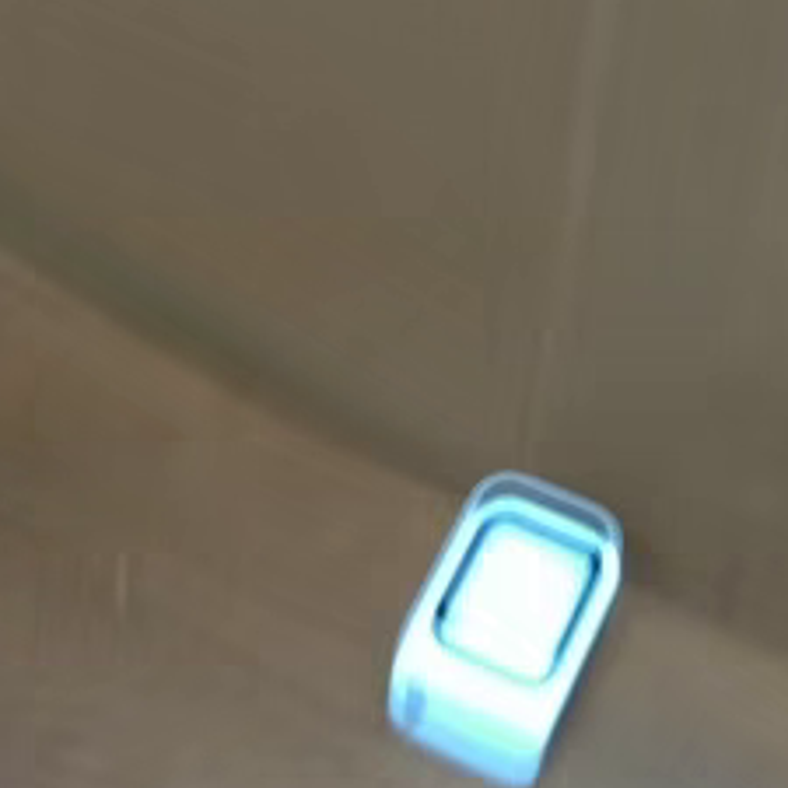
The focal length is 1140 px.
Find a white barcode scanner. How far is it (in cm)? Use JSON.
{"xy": [520, 593], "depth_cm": 60.2}
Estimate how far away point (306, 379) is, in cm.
79.8
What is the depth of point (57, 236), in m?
0.878
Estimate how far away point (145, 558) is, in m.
0.700
